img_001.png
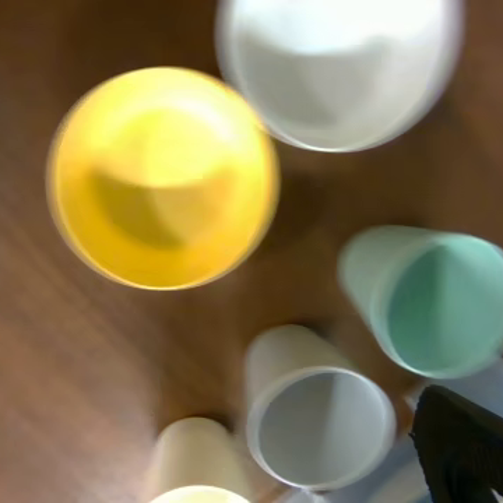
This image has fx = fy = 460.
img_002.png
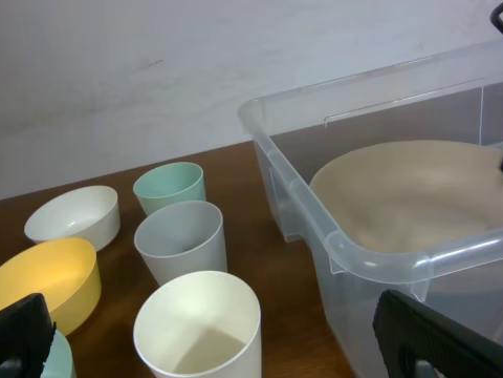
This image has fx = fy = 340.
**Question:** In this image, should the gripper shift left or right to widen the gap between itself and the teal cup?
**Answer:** right

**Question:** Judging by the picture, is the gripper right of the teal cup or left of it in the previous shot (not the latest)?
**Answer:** left

